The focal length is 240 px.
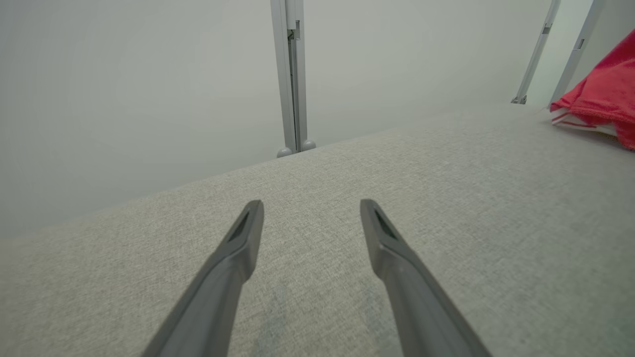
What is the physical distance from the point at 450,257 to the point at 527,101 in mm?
1230

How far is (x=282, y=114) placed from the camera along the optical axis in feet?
1.88

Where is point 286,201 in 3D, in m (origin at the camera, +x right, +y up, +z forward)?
(-0.026, -0.011, 0.211)

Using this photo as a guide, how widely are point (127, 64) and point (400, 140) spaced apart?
0.46 meters

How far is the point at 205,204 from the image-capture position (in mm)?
219

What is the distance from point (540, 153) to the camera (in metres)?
0.27

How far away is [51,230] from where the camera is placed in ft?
0.67

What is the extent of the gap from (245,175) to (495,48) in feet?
3.24

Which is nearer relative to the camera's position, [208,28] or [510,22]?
[208,28]

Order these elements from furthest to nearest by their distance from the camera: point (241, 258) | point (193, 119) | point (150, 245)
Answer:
point (193, 119), point (150, 245), point (241, 258)

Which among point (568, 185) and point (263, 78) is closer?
point (568, 185)

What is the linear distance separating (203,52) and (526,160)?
1.702 feet

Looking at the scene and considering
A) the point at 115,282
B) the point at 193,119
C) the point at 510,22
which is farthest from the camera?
the point at 510,22

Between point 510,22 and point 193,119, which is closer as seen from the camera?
point 193,119

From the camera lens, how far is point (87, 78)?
0.38 m

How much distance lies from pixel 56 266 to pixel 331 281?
198mm

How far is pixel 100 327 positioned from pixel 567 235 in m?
0.30

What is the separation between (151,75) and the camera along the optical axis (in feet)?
1.36

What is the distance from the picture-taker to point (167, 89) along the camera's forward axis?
0.44 metres

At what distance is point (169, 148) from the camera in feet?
1.60

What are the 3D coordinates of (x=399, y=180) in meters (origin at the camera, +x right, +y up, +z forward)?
(0.079, 0.007, 0.229)

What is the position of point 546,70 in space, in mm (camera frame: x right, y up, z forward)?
(902, 463, 901)

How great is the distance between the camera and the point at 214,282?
66mm
